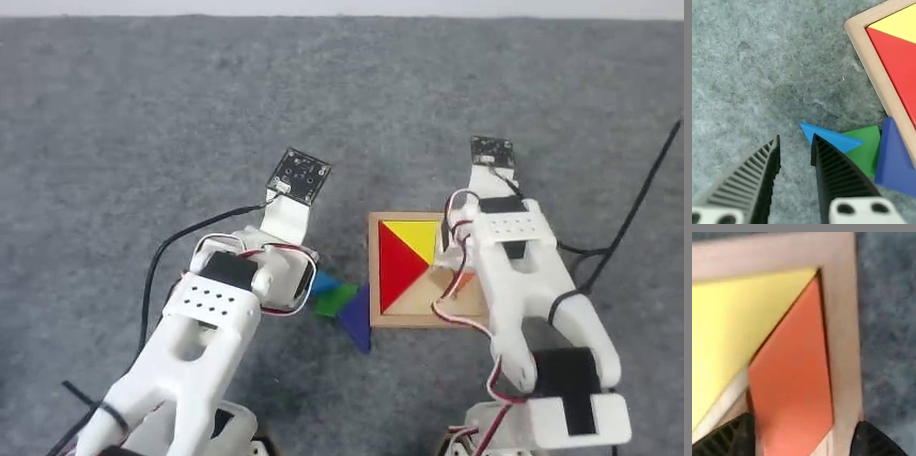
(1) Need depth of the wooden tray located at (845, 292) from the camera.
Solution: 116 mm
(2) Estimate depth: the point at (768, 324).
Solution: 118 mm
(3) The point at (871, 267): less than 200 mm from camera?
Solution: yep
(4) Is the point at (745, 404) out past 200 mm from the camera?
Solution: nope
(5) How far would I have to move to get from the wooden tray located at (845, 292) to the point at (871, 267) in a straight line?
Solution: 14 mm
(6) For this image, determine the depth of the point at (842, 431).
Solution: 128 mm
